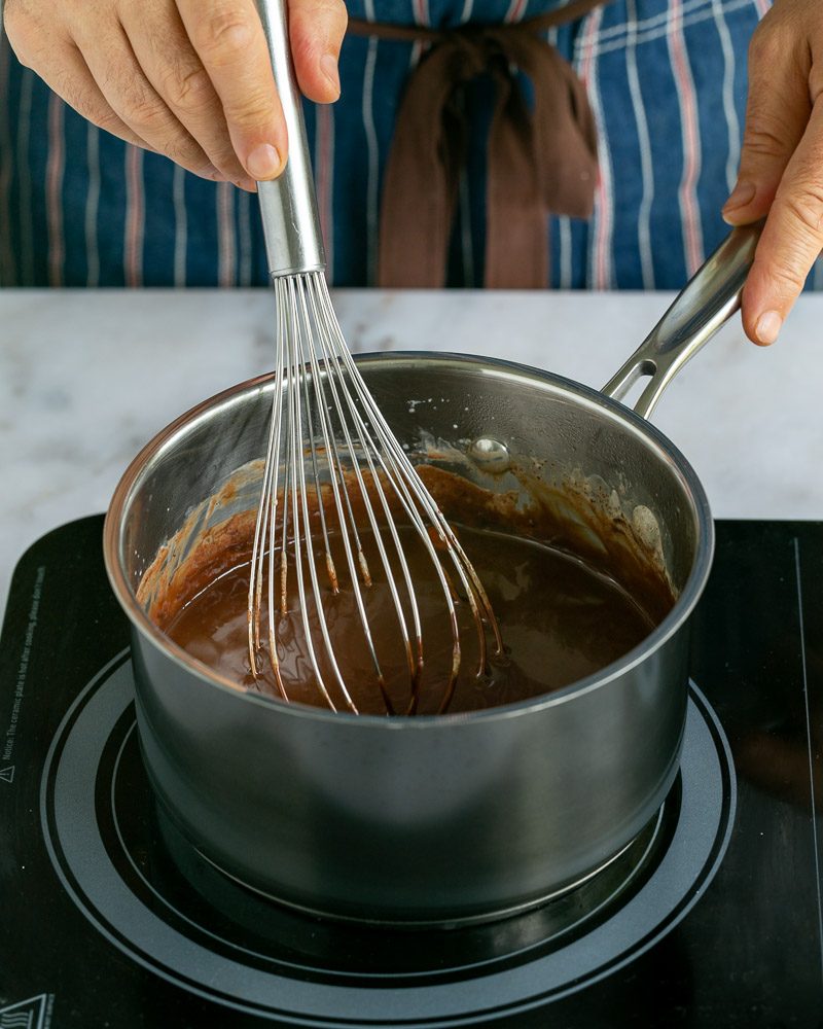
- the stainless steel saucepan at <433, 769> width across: 18 cm
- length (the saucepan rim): 17 cm
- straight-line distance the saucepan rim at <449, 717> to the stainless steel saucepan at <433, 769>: 2 cm
